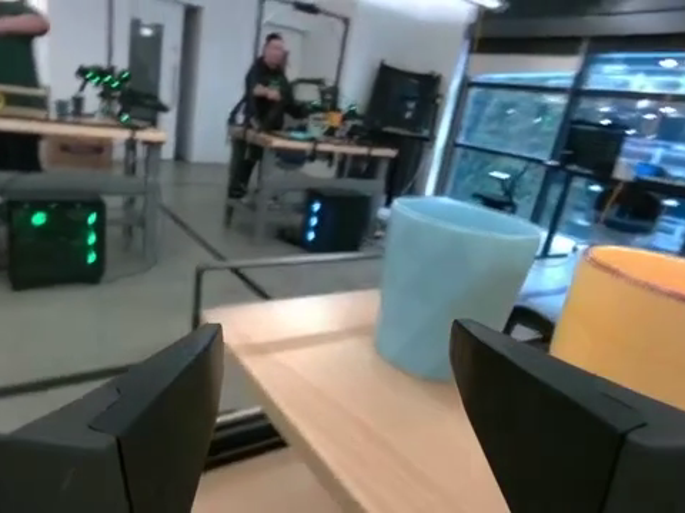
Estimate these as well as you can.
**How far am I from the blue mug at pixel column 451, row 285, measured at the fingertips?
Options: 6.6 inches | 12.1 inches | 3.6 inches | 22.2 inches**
6.6 inches

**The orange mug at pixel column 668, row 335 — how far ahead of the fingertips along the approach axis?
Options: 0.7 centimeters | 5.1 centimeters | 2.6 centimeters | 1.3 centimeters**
5.1 centimeters

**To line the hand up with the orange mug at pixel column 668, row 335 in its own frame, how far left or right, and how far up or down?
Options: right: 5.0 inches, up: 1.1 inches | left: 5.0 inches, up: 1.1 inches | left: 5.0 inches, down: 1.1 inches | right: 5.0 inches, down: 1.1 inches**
right: 5.0 inches, down: 1.1 inches

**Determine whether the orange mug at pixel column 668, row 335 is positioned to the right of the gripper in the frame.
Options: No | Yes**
Yes

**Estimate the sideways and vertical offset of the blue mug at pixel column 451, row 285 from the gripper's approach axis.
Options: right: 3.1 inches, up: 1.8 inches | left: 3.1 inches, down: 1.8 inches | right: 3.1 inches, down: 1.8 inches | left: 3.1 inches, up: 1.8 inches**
right: 3.1 inches, down: 1.8 inches

